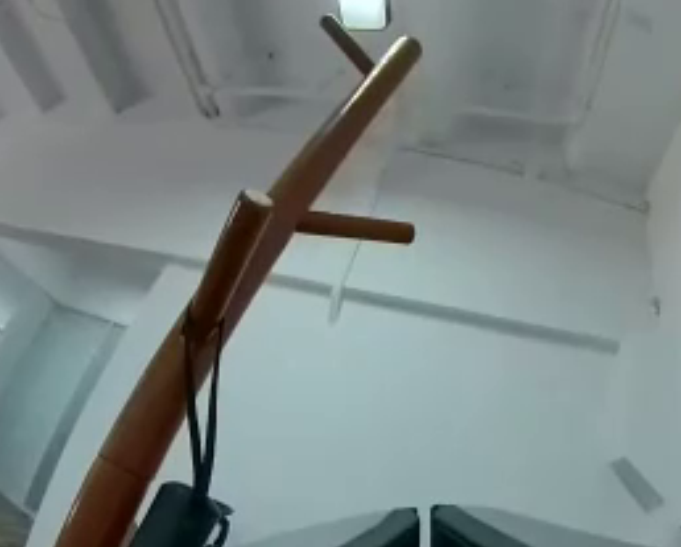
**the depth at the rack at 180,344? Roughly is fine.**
Approx. 22cm

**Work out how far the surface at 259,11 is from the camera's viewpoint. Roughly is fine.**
Approx. 218cm

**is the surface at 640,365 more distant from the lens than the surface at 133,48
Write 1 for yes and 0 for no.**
0

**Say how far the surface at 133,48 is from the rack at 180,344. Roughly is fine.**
Approx. 344cm

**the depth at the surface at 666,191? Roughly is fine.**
Approx. 149cm

